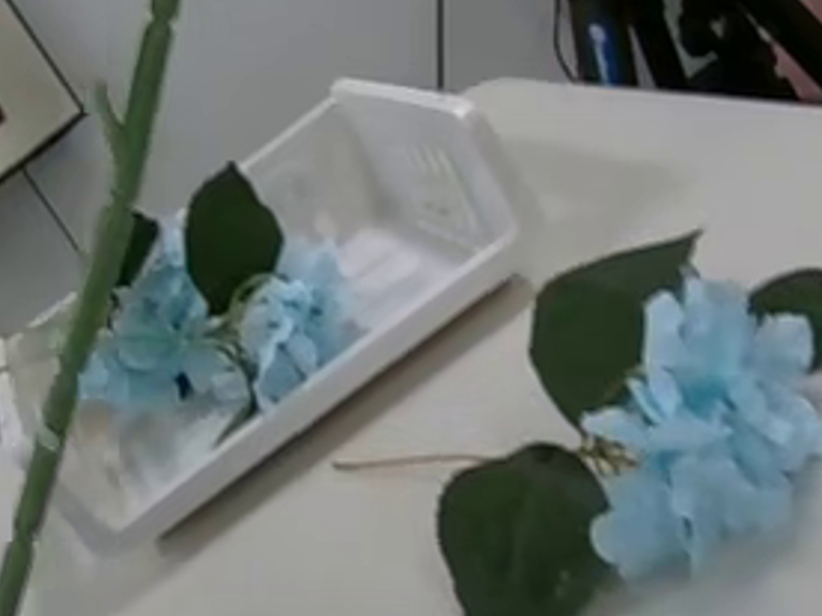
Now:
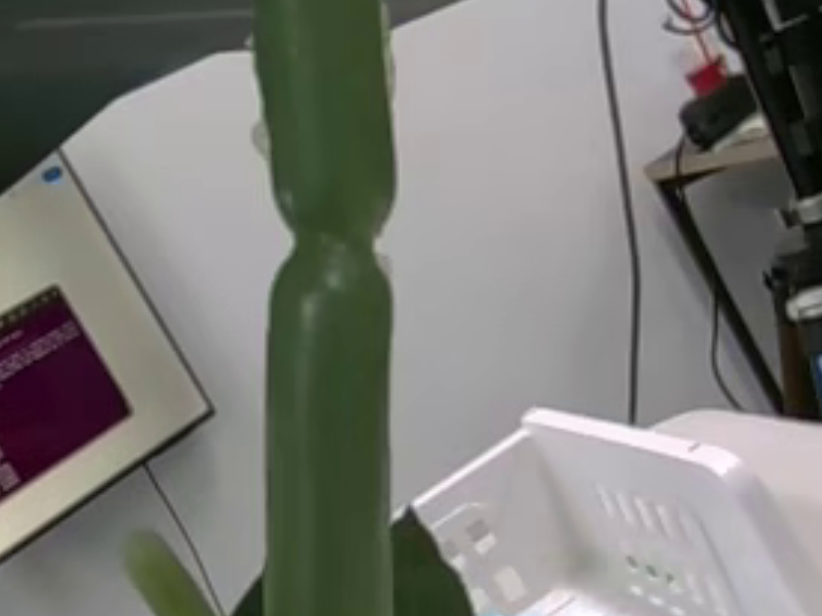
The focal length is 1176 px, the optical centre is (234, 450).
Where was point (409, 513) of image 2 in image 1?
[232, 166]
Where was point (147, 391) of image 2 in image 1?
[19, 97]
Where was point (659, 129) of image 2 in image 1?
out of view
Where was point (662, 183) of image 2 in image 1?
out of view
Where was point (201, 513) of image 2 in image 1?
[80, 213]
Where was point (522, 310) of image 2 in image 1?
out of view
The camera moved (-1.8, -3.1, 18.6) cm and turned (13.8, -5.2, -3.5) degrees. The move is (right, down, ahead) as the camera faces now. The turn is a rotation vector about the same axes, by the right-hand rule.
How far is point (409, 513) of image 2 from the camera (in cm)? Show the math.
Match in image 1: (232, 166)
Lens distortion: small
Without the rotation = (232, 166) rotated by (-13.8, 5.2, 3.5) degrees = (346, 458)
Disparity in x = 346 - 409 = -63 px
Pixels from centre = 346 - 234 = 112 px
Depth = (focal length × move right - pixels from centre × move ahead) / disparity = (1176 × (-1.8) - 112 × 18.6) / (-63) = (-2116.8 - 2083.2) / (-63) = -4200 / (-63) = 66.7 cm
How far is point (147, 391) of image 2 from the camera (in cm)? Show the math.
Match in image 1: (19, 97)
Lens distortion: small
Without the rotation = (19, 97) rotated by (-13.8, 5.2, 3.5) degrees = (147, 384)
Disparity in y = 384 - 391 = -7 px, too small to triangulate
Depth ≈ 218.8 cm
